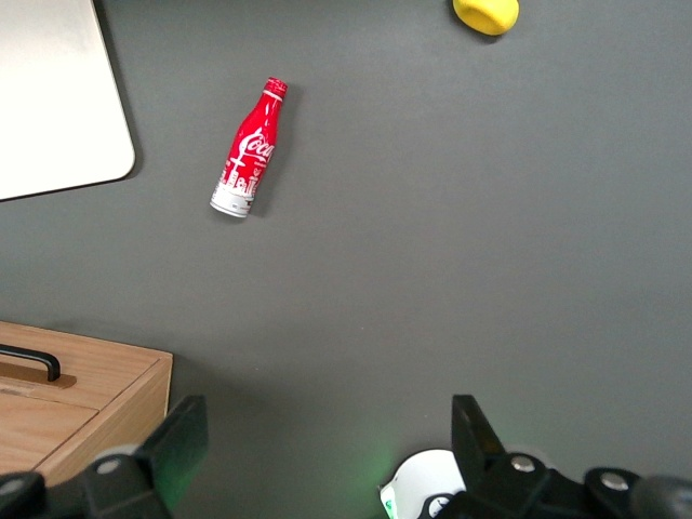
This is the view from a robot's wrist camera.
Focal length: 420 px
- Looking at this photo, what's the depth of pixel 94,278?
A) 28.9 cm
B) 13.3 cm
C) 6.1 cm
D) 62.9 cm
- D) 62.9 cm
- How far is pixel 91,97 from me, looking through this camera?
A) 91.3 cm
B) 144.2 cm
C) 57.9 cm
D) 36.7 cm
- C) 57.9 cm
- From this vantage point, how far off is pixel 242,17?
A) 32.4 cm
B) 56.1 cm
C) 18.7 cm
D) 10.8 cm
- B) 56.1 cm
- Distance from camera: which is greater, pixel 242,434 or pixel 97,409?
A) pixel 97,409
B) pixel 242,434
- B) pixel 242,434
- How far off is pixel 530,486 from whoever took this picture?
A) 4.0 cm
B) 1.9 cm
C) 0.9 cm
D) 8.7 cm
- D) 8.7 cm
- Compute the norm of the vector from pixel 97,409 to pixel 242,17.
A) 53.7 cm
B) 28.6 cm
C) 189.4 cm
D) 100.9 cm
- A) 53.7 cm
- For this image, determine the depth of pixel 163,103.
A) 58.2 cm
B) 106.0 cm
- A) 58.2 cm
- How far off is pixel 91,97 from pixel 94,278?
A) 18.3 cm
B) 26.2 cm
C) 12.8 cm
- B) 26.2 cm
